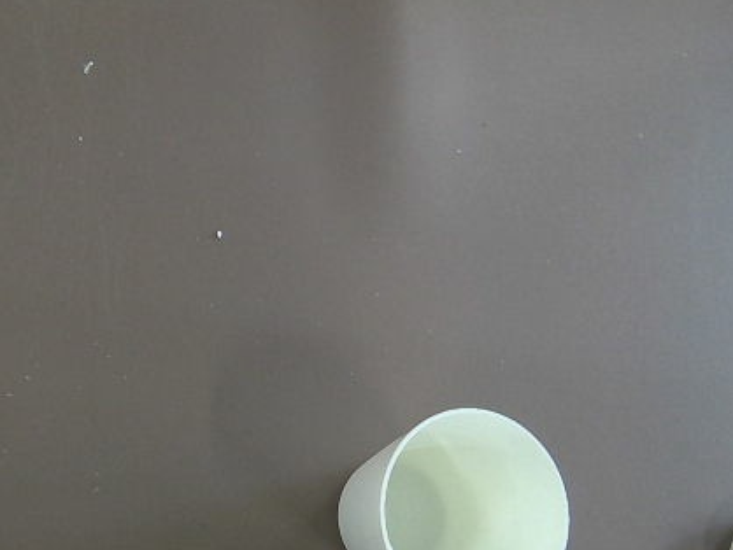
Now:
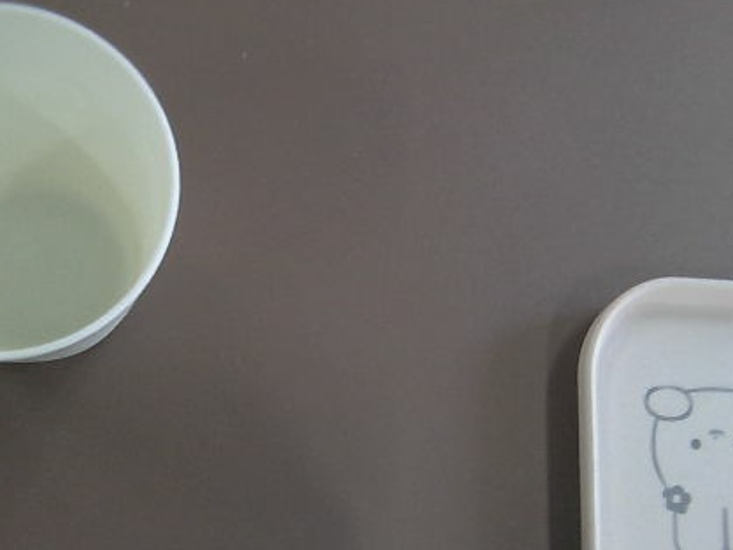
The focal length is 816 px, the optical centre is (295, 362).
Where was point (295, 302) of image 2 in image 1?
hidden
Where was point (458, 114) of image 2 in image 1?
[636, 393]
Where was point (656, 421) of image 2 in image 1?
out of view
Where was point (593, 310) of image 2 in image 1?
[731, 525]
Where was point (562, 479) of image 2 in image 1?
out of view
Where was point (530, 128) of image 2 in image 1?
[681, 400]
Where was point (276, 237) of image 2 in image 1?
hidden
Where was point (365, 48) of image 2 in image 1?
[576, 351]
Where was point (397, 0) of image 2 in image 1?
[592, 317]
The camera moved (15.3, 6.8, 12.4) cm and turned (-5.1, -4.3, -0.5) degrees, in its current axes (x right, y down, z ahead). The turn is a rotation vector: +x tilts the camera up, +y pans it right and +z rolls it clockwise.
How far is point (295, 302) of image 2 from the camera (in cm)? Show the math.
Match in image 1: hidden, so can't triangulate
Depth by eye ≈ 26.8 cm
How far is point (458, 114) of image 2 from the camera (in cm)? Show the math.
Match in image 1: (636, 393)
Lens distortion: small
Without the rotation = (636, 393) rotated by (5.1, 4.3, 0.5) degrees = (711, 323)
Disparity in x = 711 - 458 = 253 px
Pixels from centre = 711 - 295 = 416 px
Depth = (focal length × move right - pixels from centre × move ahead) / disparity = (816 × 15.3 - 416 × 12.4) / 253 = (12484.8 - 5158.4) / 253 = 7326.4 / 253 = 29.0 cm
